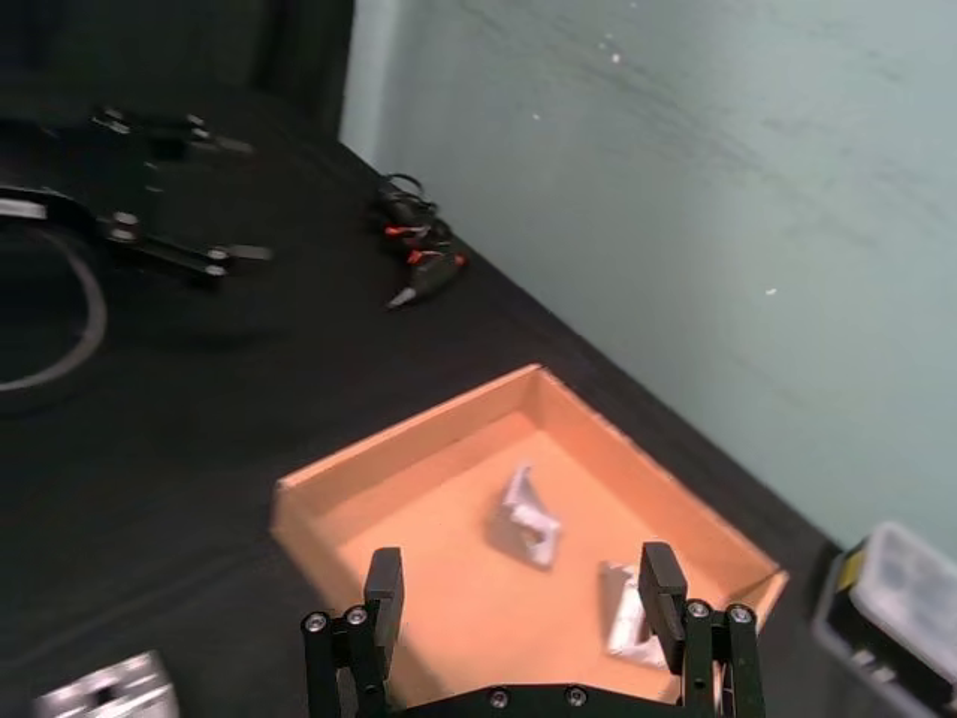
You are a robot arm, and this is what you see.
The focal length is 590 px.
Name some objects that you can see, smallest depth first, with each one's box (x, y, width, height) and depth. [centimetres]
- silver metal block: [600, 561, 67, 108]; 30.3 cm
- silver metal block: [487, 464, 74, 106]; 33.1 cm
- clear plastic container: [849, 522, 108, 162]; 34.7 cm
- orange cardboard box: [272, 366, 515, 340]; 35.0 cm

